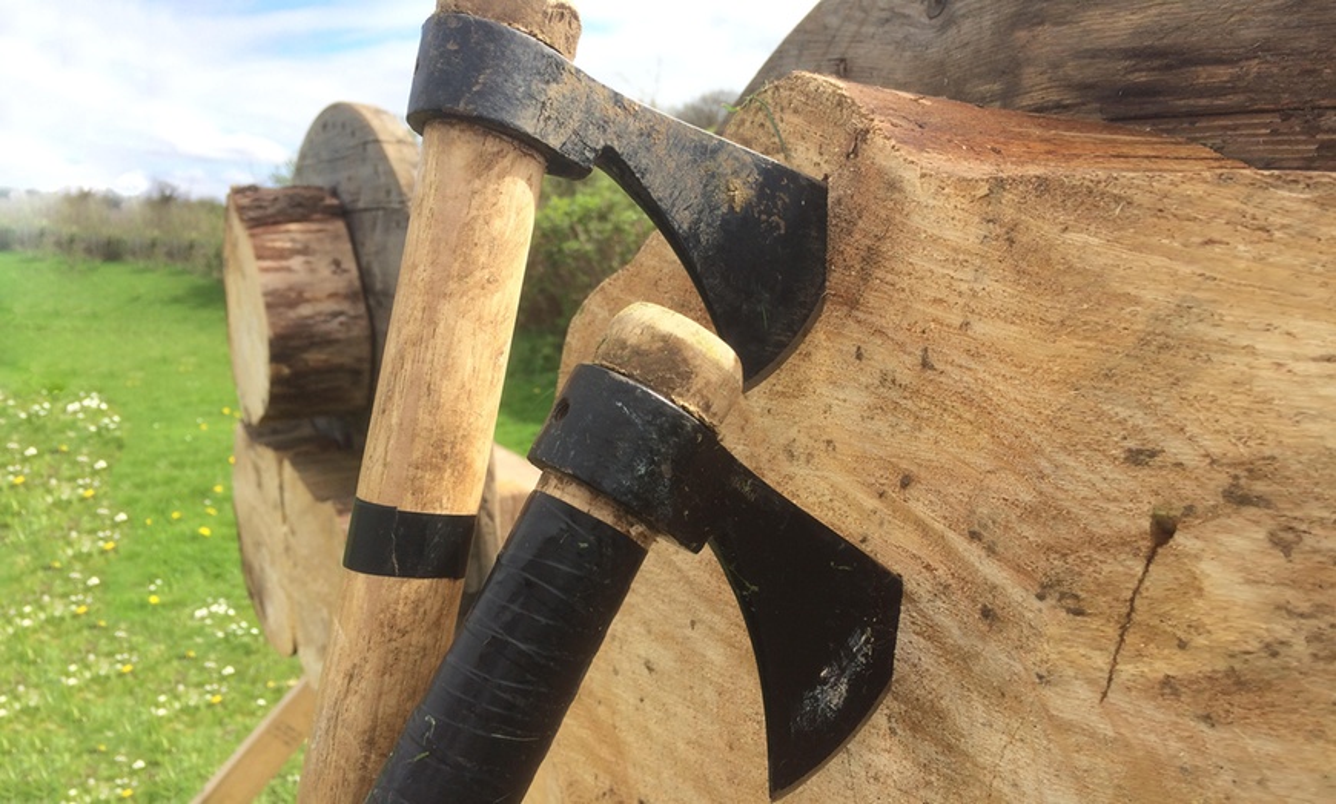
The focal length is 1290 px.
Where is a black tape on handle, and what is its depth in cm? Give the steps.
Pixel: (407, 543)
Edges: (349, 537), (472, 546)
Size in the image = √((472 - 349)² + (546 - 537)²) = 123 px
Actual size ≈ 3.7 cm
Depth = focal length · actual size / size in the image = 1290 · 3.7 / 123 = 38.8 cm
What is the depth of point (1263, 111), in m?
0.383
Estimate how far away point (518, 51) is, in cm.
37.3
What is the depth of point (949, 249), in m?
0.361
